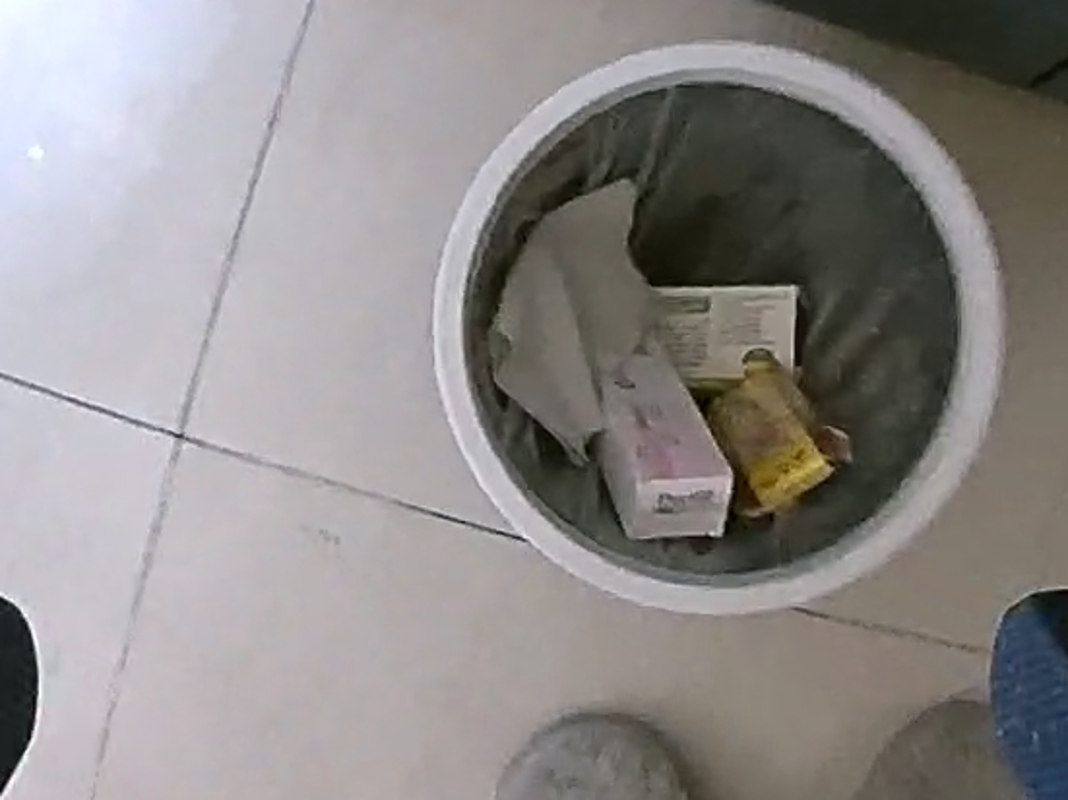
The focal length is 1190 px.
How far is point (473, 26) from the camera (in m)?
0.77
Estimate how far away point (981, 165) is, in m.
0.76
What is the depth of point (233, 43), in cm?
77.1
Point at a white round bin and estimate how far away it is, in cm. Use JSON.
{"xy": [879, 239], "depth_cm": 56.9}
